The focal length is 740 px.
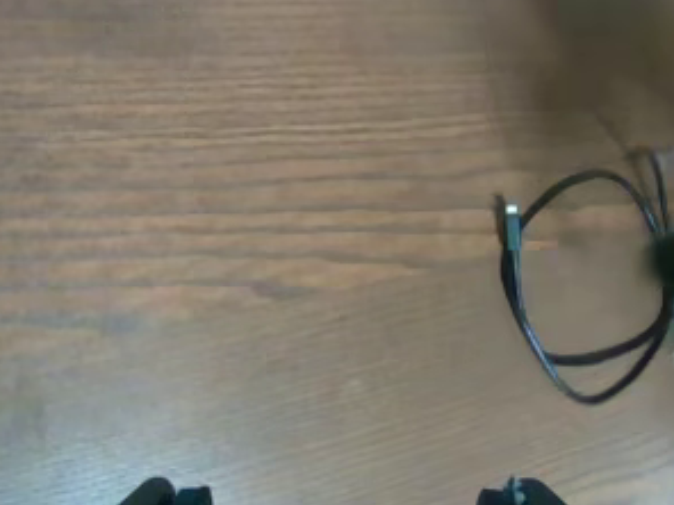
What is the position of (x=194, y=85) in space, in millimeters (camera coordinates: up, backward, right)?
(87, -385, -74)

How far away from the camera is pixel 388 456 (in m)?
0.418

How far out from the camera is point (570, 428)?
477 millimetres

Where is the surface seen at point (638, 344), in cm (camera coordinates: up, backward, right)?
(-6.4, -50.8, 20.9)

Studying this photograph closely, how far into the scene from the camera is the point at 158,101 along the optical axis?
37.6 cm

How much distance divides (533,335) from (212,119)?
0.239 metres

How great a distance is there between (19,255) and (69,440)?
0.293 ft

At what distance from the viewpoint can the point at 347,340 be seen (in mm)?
412

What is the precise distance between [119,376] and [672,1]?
0.471 meters

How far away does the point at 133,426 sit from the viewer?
0.359 metres

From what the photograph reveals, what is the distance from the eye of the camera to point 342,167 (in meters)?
0.419

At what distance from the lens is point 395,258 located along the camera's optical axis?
1.406ft

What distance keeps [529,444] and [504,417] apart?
0.086ft

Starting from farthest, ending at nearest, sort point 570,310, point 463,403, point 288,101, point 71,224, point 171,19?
1. point 570,310
2. point 463,403
3. point 288,101
4. point 171,19
5. point 71,224

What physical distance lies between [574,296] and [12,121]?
0.350 metres

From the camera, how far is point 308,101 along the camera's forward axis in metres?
0.412

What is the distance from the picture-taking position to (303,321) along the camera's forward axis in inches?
15.81

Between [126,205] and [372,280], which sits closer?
[126,205]

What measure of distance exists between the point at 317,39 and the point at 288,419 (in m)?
0.210

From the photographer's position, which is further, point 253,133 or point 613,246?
point 613,246

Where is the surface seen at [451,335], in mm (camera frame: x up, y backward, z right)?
(-50, -442, 69)

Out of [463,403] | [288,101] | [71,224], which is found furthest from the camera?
[463,403]

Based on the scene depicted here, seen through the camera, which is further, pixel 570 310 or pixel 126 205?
pixel 570 310
